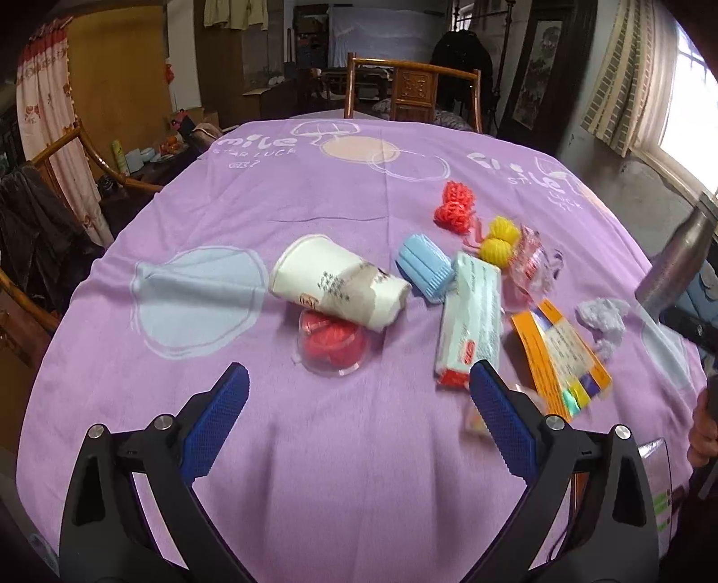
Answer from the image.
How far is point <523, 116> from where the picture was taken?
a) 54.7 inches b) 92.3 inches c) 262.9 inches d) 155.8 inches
a)

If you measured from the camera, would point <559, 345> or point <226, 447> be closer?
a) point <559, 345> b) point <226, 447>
b)

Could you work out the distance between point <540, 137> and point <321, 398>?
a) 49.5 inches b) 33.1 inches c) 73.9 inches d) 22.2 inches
c)

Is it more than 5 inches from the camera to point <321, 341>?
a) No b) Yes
b)

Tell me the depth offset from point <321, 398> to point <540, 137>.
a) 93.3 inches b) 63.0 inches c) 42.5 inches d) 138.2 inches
c)

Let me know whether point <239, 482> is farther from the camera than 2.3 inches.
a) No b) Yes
b)

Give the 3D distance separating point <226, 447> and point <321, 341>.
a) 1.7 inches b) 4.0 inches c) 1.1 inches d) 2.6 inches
b)

